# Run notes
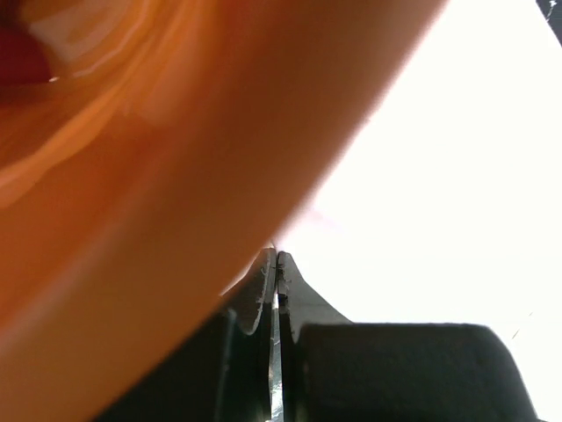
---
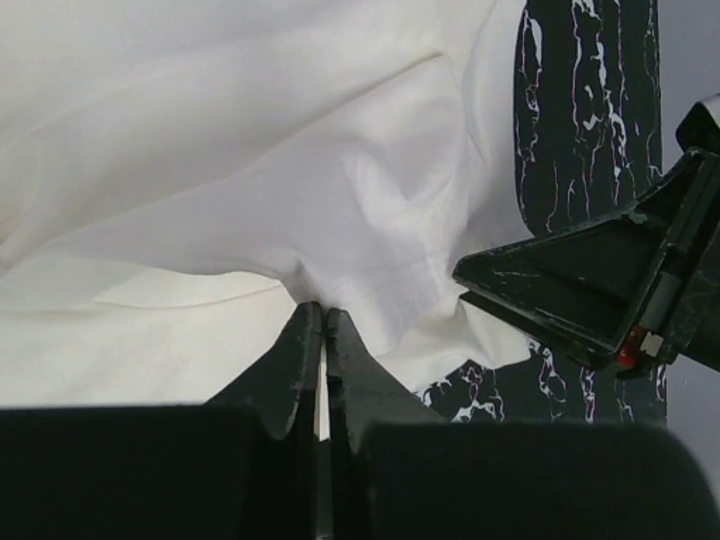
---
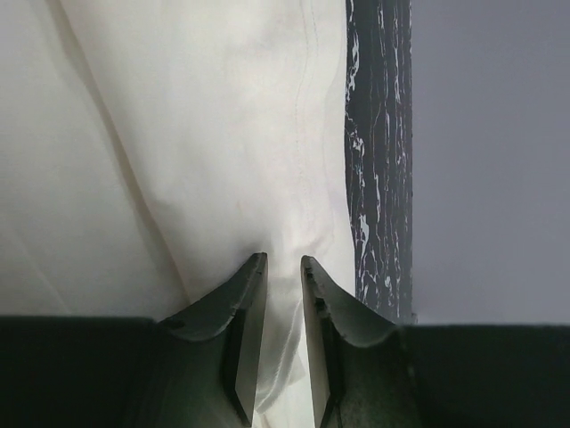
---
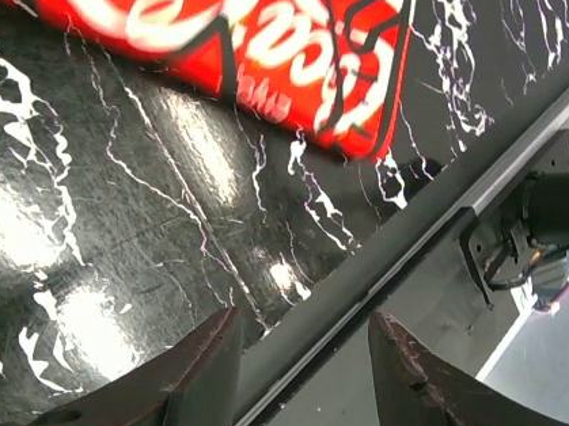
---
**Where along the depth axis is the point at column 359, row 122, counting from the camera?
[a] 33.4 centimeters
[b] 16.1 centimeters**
[a] 33.4 centimeters

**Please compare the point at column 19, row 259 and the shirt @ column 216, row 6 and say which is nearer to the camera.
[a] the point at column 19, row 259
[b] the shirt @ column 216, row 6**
[a] the point at column 19, row 259

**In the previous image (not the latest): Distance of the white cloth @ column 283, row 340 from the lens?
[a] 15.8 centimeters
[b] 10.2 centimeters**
[a] 15.8 centimeters

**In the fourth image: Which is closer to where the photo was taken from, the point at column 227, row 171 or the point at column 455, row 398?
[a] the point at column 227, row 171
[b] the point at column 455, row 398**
[b] the point at column 455, row 398

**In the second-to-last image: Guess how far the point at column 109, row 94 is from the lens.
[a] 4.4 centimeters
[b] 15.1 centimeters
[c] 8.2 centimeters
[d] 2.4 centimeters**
[c] 8.2 centimeters

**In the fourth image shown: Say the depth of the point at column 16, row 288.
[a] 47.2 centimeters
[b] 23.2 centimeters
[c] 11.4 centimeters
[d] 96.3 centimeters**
[b] 23.2 centimeters

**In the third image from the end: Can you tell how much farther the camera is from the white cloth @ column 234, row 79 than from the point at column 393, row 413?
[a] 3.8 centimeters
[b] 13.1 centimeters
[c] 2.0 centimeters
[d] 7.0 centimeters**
[b] 13.1 centimeters

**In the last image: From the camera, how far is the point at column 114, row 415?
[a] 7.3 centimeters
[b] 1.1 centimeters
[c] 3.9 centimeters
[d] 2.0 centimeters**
[a] 7.3 centimeters

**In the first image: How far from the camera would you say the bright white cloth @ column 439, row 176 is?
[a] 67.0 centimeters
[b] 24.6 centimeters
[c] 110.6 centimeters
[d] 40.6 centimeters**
[b] 24.6 centimeters

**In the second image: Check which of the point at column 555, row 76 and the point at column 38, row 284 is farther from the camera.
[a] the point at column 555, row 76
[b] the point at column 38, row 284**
[a] the point at column 555, row 76

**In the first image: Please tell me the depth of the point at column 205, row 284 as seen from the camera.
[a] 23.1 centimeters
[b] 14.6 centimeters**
[a] 23.1 centimeters

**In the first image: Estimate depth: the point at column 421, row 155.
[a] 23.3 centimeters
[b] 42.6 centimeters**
[a] 23.3 centimeters

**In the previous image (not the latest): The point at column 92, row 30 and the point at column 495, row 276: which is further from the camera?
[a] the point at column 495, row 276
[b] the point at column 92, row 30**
[a] the point at column 495, row 276

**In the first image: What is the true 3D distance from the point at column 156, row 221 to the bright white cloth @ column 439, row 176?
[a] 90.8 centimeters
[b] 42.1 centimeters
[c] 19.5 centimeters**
[c] 19.5 centimeters

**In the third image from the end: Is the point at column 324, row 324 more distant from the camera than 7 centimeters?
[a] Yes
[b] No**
[a] Yes

